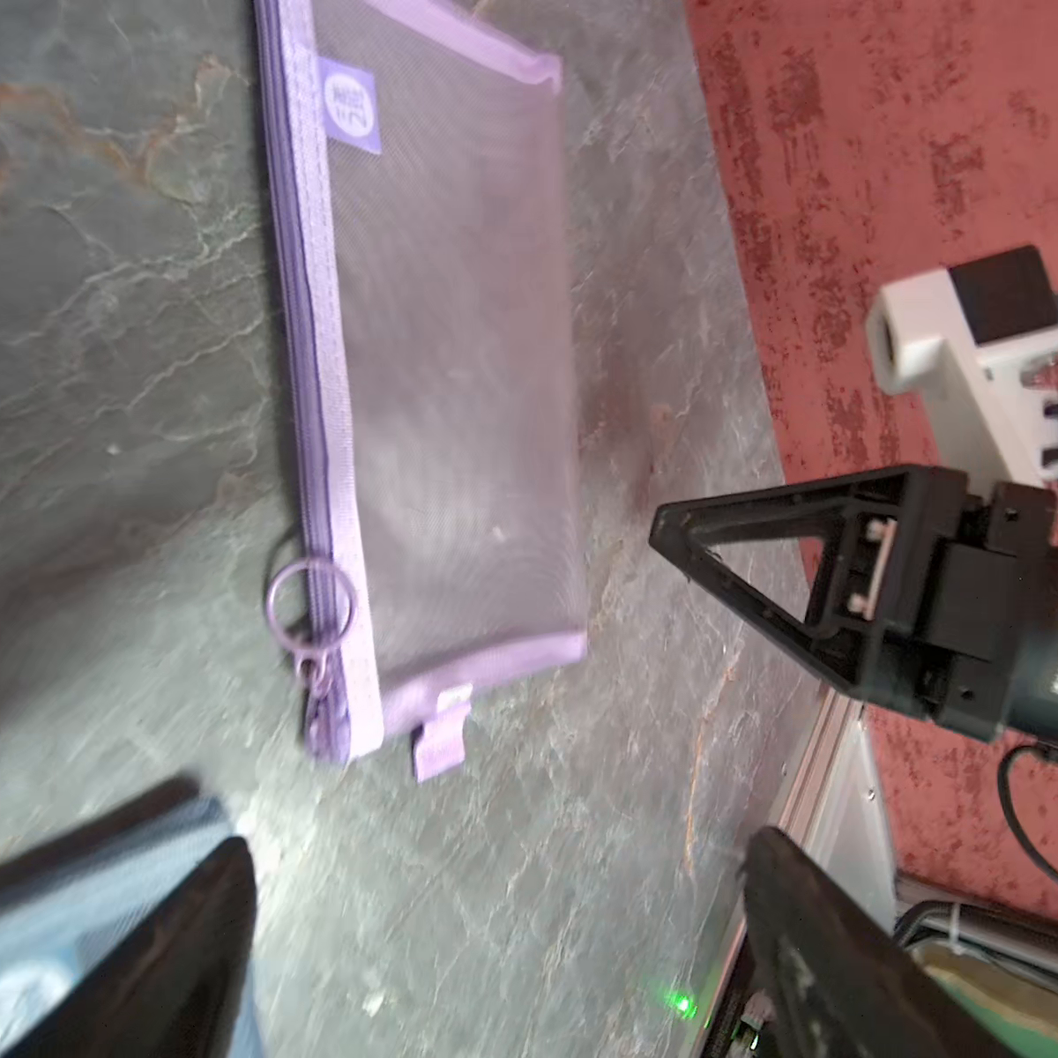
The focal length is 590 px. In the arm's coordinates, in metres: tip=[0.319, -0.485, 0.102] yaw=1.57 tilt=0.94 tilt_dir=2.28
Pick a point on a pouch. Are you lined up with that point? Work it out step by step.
Pouch: pixel (450, 366)
Spot straight below the gripper: (267, 755)
Error right in the image: about 0.058 m
Error up in the image: about 0.110 m
Image right, in the arm's axes = (cos(yaw), sin(yaw)) = (cos(1.57), sin(1.57)) = (0.001, 1.000)
Image up, in the arm's axes = (-sin(yaw), cos(yaw)) = (-1.000, 0.001)
Move = error right * image right + error up * image up = 0.058 * (0.001, 1.000) + 0.110 * (-1.000, 0.001) = (-0.110, 0.058) m
Target = tip + move = (0.319, -0.485) + (-0.110, 0.058) = (0.209, -0.427) m
Distance to move = sqrt((-0.110)^2 + 0.058^2) = 0.124 m
Lined up (within 0.02 m)? 0.124 >= 0.02, so no
